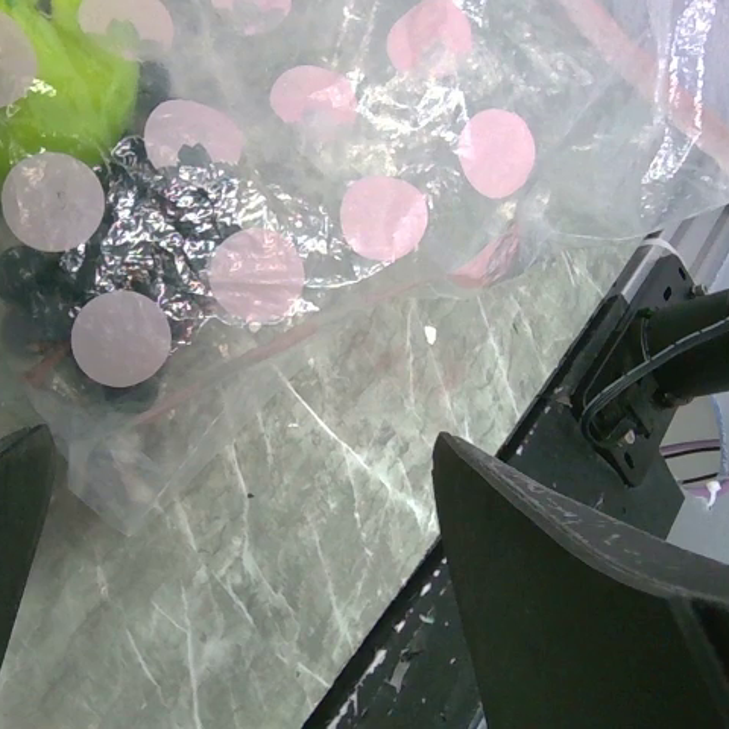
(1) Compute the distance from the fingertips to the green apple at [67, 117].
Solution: The distance from the fingertips to the green apple is 9.9 cm.
